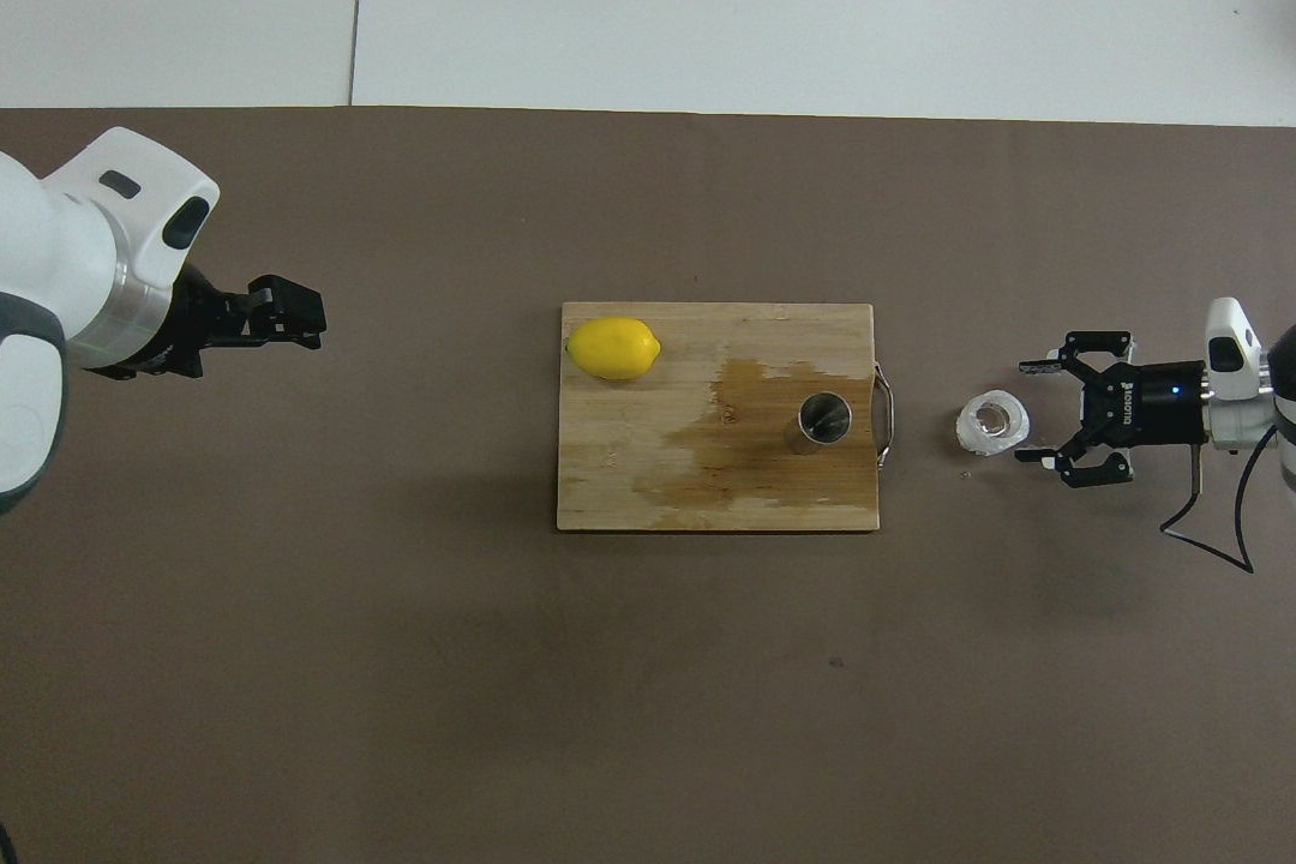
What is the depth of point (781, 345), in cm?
88.0
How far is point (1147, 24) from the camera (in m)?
0.963
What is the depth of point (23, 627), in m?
0.846
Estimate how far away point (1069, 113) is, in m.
0.938
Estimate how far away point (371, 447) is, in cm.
87.2
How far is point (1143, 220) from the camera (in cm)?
92.3
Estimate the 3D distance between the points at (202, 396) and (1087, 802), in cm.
101.7
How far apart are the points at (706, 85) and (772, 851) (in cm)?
82.6
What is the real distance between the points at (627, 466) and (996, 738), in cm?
47.3
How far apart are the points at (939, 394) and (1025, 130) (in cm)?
32.5
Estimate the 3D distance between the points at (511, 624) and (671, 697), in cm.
18.2
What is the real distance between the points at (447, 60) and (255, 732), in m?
0.751
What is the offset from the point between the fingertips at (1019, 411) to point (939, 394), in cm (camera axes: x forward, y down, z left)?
5.1, -2.0, 6.7
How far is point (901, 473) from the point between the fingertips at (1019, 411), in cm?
13.4
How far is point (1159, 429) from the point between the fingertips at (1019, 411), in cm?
13.6
